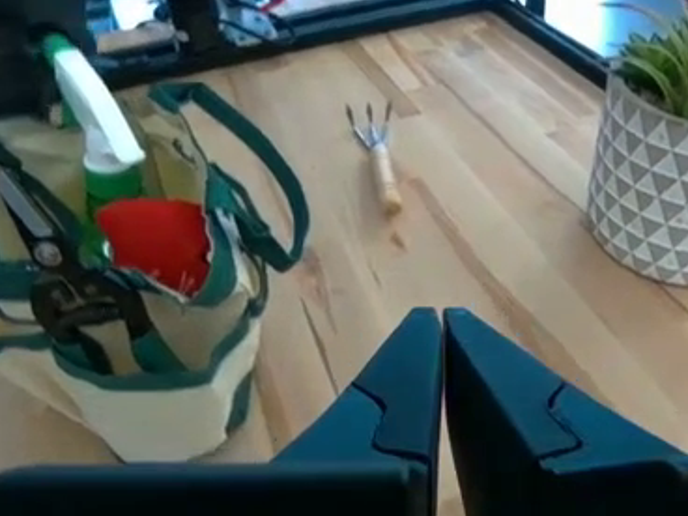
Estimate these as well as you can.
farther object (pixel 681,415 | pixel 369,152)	Pixel 369,152.
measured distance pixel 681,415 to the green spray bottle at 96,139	14 in.
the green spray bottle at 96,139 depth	13 in.
